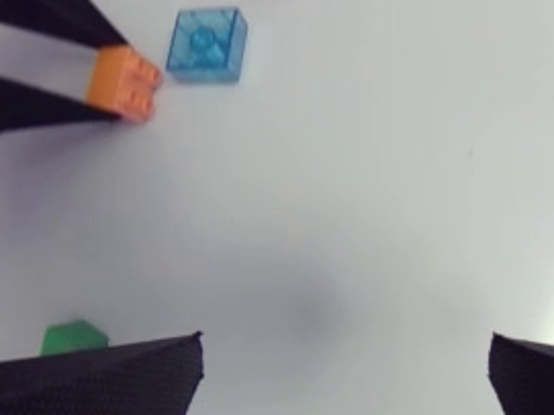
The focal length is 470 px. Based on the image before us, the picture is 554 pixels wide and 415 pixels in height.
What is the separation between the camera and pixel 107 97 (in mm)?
206

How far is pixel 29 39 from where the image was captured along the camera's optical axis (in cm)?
26.8

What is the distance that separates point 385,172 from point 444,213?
3.2 cm

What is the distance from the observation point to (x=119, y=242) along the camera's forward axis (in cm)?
23.2

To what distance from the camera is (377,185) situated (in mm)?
204

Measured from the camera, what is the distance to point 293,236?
210mm

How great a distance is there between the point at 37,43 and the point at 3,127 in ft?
0.46

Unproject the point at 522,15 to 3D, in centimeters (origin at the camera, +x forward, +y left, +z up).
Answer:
(19.5, -11.9, 9.9)

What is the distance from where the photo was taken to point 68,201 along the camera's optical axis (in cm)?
24.3

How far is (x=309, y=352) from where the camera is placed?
20.3 centimetres

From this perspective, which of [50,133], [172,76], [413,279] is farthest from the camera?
[50,133]

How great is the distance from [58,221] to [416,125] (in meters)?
0.20

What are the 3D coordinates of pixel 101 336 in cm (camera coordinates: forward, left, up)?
(22.5, 9.3, -6.5)

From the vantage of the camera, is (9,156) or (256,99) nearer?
(256,99)

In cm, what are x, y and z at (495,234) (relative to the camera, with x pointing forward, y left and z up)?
(18.9, -9.6, -1.1)

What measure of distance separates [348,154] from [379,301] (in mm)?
68

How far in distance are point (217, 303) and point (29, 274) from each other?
0.12m

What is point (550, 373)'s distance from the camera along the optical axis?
0.07 metres

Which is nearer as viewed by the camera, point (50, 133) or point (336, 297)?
point (336, 297)

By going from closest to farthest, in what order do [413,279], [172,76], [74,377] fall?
[74,377] < [413,279] < [172,76]

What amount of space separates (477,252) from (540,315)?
4.2cm

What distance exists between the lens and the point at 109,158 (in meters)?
0.24

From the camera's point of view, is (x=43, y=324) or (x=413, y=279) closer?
(x=413, y=279)
